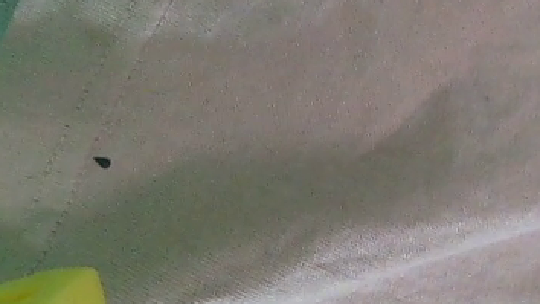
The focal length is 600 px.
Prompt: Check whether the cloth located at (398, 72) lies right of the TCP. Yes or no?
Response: Yes

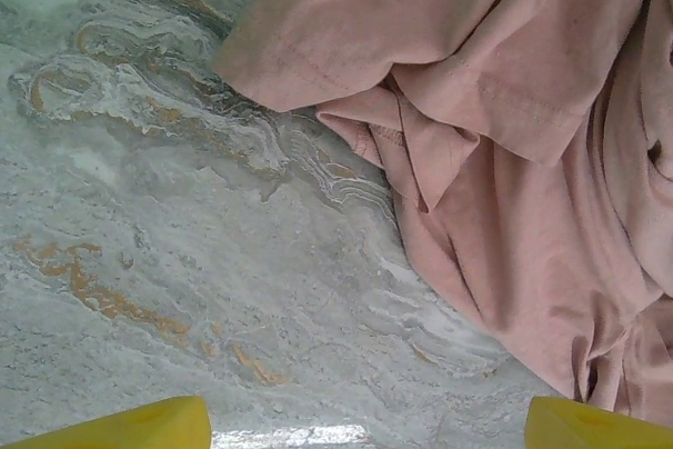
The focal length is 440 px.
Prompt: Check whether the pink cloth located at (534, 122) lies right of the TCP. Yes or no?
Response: Yes

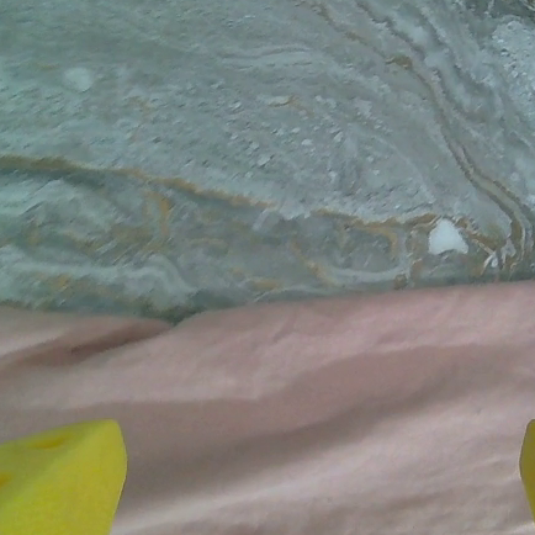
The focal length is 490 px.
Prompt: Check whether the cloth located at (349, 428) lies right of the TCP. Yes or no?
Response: Yes

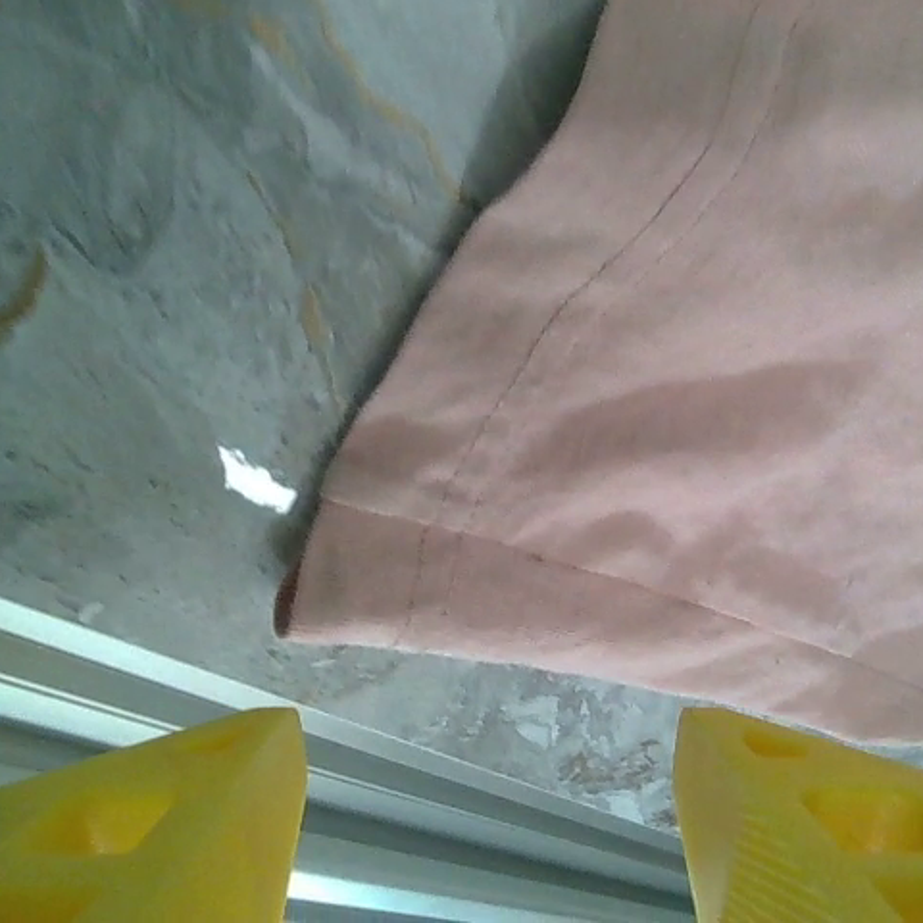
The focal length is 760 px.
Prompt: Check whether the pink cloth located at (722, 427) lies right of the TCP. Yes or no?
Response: Yes

